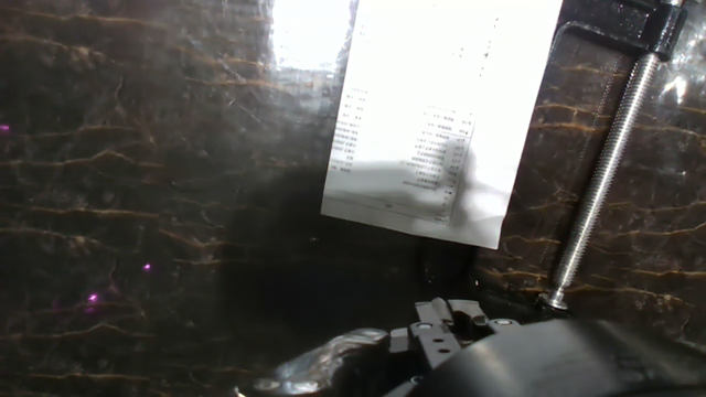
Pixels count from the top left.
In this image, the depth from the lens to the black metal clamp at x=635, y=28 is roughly 39 cm.
